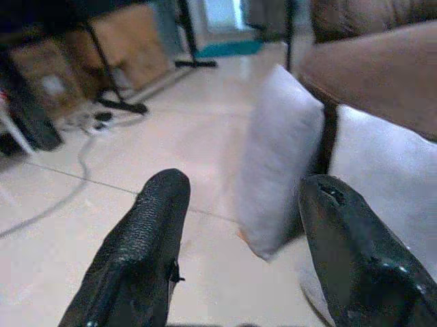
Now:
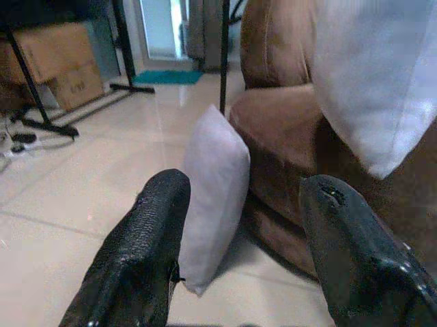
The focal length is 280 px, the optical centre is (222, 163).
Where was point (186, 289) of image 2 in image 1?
[255, 255]
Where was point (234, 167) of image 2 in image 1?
[305, 125]
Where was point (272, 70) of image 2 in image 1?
[349, 19]
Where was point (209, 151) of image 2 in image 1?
[277, 110]
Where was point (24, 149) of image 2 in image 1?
[104, 126]
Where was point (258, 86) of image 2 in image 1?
[331, 39]
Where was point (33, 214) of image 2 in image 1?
[115, 182]
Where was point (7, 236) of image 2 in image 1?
[96, 201]
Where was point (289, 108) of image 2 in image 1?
[370, 57]
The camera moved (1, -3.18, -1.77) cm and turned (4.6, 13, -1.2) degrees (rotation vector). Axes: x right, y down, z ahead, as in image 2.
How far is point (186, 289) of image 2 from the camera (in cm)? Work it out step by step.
Same point in image 1: (255, 255)
Lens distortion: small
With the camera's turn undone = (255, 255) rotated by (-4.6, -13, 1.2) degrees = (189, 281)
Shift in y = 281 - 289 = -8 px, too small to triangulate
Estimated depth: about 68.0 cm
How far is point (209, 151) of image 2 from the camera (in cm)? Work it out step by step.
Same point in image 1: (277, 110)
Lens distortion: small
With the camera's turn undone = (277, 110) rotated by (-4.6, -13, 1.2) degrees = (213, 134)
Shift in y = 134 - 151 = -17 px
Pixels from centre = 134 - 163 = -29 px
Depth = (focal length * move down - pixels from centre * move ahead) / shift = (280 * (-3.18) - (-29) * (-1.77)) / (-17) = (-890.4 - 51.33) / (-17) = -941.73 / (-17) = 55.4 cm
